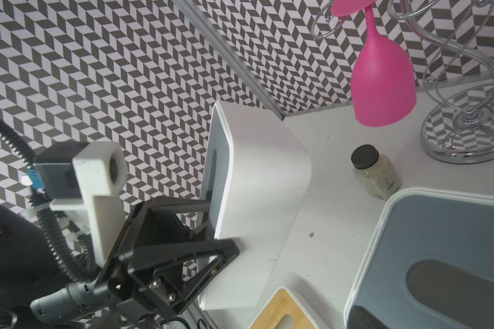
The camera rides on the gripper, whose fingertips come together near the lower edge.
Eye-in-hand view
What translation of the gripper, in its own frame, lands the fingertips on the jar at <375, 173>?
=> 28.2 centimetres to the right, 6.8 centimetres down and 32.2 centimetres forward
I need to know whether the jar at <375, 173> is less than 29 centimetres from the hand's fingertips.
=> no
